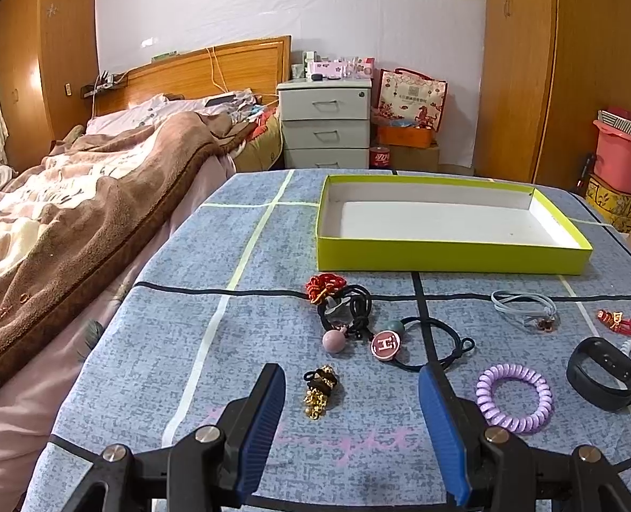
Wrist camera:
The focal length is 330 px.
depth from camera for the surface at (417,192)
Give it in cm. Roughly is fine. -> About 38 cm.
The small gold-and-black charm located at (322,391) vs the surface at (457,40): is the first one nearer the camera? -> Yes.
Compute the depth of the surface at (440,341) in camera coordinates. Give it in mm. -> About 210 mm.
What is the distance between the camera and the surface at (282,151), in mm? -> About 1431 mm.
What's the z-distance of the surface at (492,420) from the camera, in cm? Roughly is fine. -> About 15 cm.
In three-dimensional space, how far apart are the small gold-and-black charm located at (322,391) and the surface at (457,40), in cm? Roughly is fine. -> About 189 cm.
